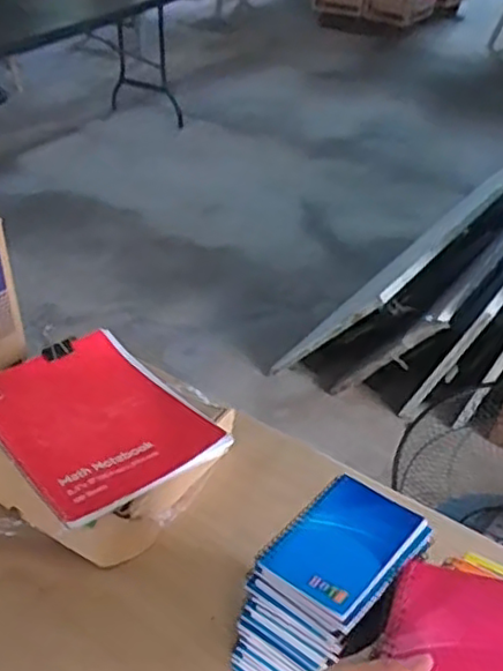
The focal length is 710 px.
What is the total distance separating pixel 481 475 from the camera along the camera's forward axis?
2.454 metres

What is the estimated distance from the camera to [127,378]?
0.911 meters

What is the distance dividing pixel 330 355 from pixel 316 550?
83.13 inches

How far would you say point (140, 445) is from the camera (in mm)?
811

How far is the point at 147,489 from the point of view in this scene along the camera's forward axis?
75.6 centimetres

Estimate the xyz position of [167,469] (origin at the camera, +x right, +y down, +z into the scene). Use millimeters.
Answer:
(-93, 150, 779)

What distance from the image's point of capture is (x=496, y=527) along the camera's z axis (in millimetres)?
955

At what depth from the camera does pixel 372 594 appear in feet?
1.807

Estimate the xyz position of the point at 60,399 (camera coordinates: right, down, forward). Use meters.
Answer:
(-0.244, 0.080, 0.884)

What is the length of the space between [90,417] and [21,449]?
96 millimetres

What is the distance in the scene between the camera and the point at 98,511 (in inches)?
28.57

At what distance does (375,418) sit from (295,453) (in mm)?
1820

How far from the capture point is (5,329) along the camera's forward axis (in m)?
1.156

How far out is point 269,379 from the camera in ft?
9.816

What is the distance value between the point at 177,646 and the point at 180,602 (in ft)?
0.167

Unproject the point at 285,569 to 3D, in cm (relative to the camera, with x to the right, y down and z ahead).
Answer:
(2.9, 19.1, 56.5)
